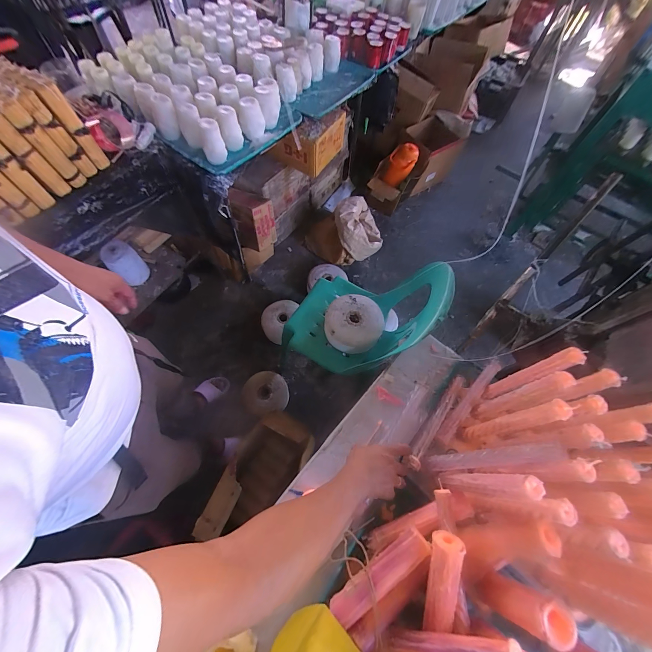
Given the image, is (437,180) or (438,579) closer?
(438,579)

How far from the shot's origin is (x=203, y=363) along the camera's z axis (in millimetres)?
1471

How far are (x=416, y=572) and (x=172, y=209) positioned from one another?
1.439 m

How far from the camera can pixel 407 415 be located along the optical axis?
0.650 m

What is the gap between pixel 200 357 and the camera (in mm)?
1483

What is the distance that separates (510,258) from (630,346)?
127.6 centimetres

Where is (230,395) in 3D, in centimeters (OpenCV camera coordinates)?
(-44.3, 32.4, 133.4)

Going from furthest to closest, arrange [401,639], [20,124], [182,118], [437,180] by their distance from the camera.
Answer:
[437,180] > [182,118] > [20,124] > [401,639]

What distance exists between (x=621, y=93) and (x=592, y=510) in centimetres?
169.1

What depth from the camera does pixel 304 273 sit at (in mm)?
1690

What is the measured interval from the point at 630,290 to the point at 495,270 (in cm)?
71.1

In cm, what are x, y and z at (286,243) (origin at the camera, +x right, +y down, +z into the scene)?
(-24.5, -51.0, 178.4)

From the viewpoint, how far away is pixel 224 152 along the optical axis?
37.60 inches

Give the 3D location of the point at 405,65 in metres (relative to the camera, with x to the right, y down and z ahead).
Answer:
(0.470, -1.540, 1.706)

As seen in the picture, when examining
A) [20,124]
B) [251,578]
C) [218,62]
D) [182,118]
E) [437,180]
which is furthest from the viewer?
[437,180]

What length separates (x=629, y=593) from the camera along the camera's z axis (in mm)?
443

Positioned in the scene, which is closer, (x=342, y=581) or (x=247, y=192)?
(x=342, y=581)

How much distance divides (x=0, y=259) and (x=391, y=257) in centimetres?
181.3

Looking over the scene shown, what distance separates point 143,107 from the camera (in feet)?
3.240

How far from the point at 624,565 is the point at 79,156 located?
1495 millimetres

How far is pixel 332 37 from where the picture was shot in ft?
4.234

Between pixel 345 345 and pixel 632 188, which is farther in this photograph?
pixel 632 188

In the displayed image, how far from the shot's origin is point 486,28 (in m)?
1.741
